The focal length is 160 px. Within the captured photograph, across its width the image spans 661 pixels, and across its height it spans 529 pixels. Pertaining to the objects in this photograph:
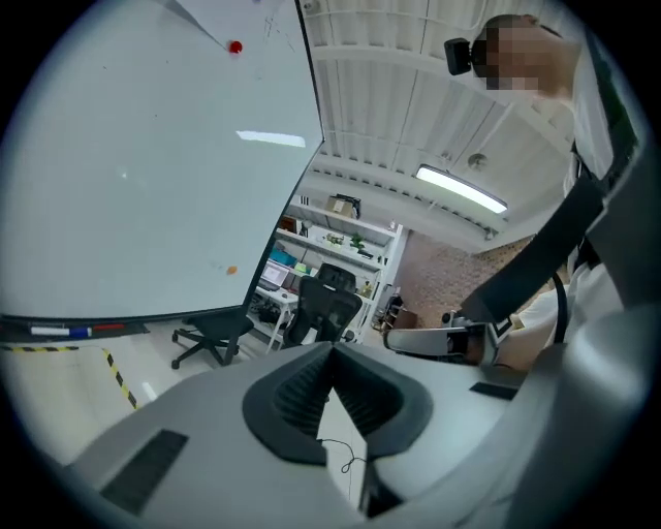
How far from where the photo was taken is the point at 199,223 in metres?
0.31

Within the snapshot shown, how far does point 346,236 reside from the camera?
2296 millimetres

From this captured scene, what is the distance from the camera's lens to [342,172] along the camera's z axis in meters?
2.56

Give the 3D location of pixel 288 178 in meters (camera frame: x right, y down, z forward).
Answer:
(-0.175, -0.362, 0.599)

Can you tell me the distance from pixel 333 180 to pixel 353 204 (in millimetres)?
1042

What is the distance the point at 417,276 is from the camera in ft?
14.54

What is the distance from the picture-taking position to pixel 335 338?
1257mm

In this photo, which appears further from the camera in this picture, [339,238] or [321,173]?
[321,173]

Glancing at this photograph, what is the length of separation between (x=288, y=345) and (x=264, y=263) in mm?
940

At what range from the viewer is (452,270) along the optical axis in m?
3.08

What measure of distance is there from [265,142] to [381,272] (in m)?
1.88

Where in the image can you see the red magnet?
[235, 47]

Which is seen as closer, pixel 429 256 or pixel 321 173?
pixel 321 173

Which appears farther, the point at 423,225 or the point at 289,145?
the point at 423,225

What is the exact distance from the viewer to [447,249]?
3.44 metres

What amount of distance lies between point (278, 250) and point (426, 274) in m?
4.03

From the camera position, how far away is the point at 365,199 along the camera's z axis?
2685mm

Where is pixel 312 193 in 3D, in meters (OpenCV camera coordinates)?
(-0.360, -1.425, 2.993)
